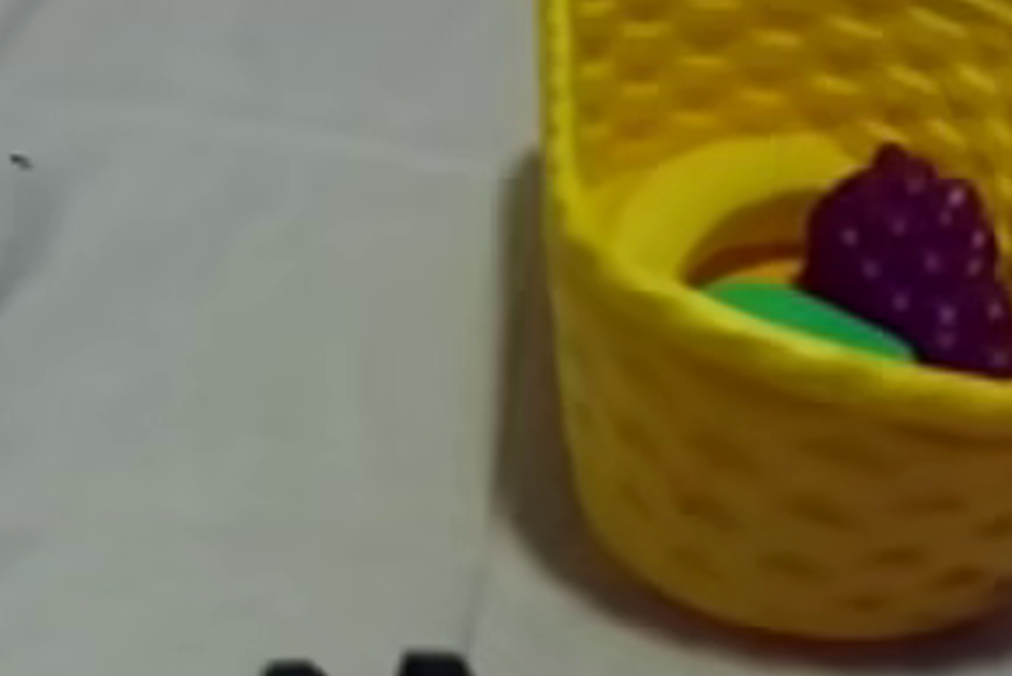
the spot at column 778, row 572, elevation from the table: 3.3 centimetres
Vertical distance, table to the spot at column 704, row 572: 2.3 centimetres
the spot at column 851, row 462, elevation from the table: 7.7 centimetres
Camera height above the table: 26.9 centimetres
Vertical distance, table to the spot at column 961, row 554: 4.7 centimetres
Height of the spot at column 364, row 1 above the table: 0.0 centimetres
